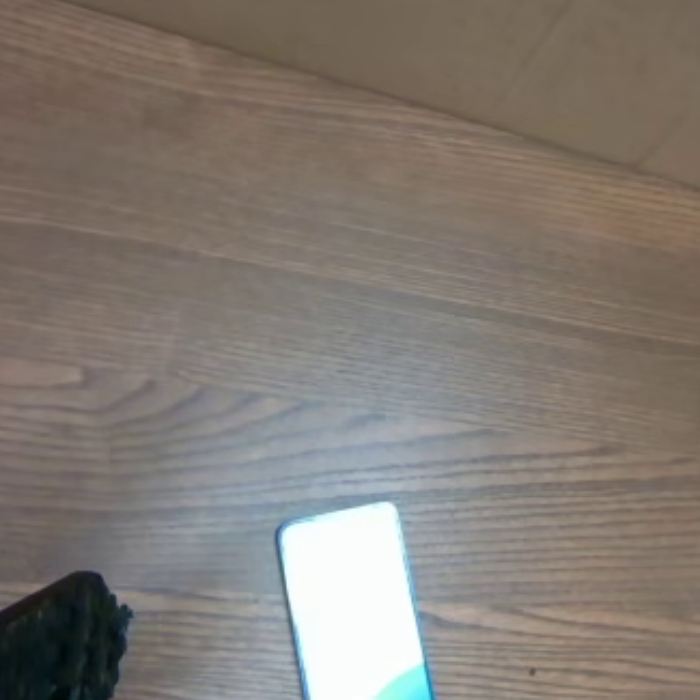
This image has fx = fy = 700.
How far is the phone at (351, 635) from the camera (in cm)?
42.5
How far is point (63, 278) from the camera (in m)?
0.42
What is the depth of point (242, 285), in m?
0.47
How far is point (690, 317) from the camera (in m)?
0.60
